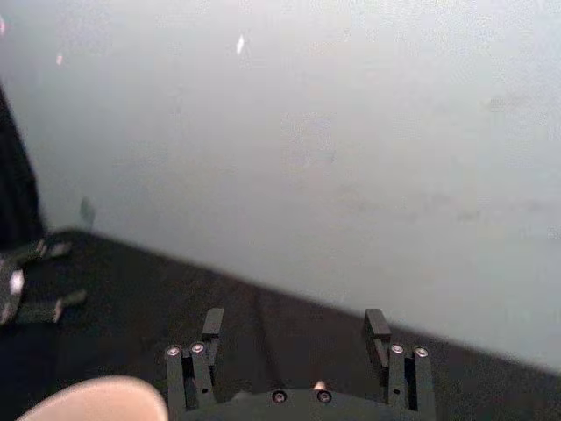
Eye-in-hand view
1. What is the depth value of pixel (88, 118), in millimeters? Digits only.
670
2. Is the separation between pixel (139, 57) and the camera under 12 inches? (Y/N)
N
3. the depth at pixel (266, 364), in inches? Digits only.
15.9
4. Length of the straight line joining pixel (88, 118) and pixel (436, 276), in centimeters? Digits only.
66.9
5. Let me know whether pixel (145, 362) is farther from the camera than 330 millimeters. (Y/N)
Y
